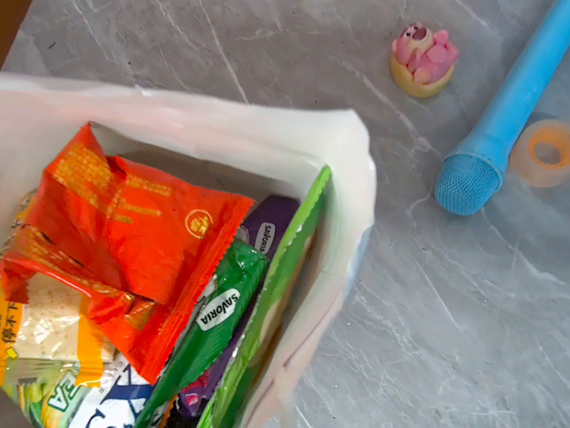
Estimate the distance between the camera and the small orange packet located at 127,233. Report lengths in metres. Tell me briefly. Looks like 0.160 meters.
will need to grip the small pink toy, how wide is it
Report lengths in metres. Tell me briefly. 0.061 meters or so.
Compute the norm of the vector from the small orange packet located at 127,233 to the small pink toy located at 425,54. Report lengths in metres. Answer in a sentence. The distance is about 0.328 meters.
